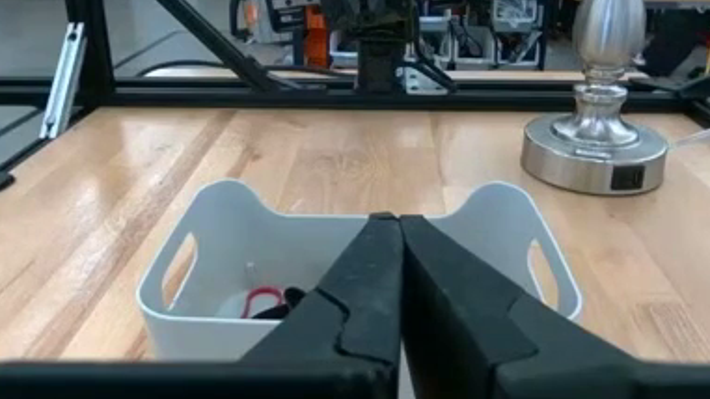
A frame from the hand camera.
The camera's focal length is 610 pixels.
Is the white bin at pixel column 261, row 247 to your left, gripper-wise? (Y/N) Y
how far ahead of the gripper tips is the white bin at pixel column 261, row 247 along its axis 22.1 centimetres
